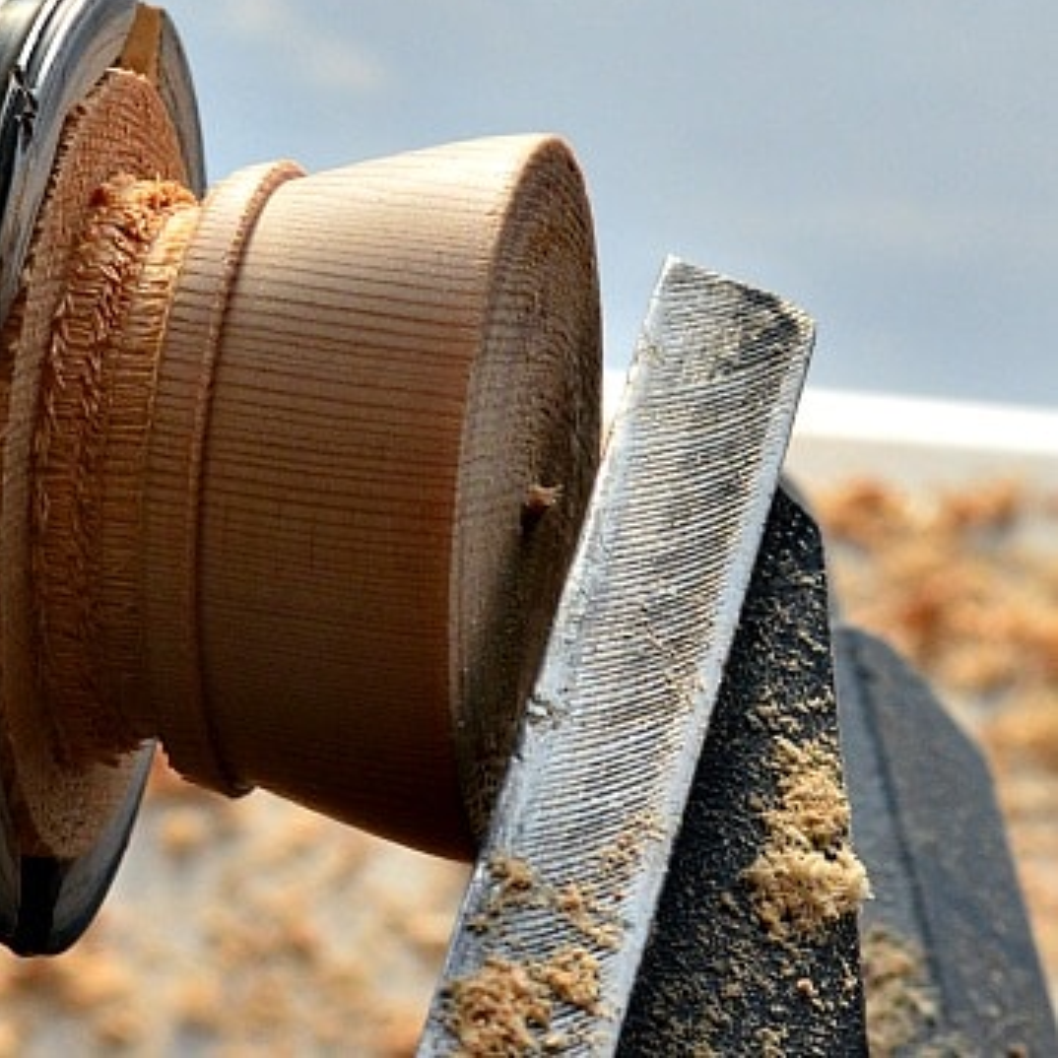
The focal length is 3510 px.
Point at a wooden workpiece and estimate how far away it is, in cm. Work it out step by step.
Position in the image: (270, 471)
Opposite edges: (75, 855), (400, 158)
Span in pixels = √((400 − 75)² + (855 − 158)²) = 769 px
Actual span ≈ 5.9 cm
Depth = focal length × actual span ÷ span in pixels = 3510 × 5.9 ÷ 769 = 26.9 cm
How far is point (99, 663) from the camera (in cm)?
27.2
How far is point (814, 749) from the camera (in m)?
0.279
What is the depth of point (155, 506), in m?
0.267
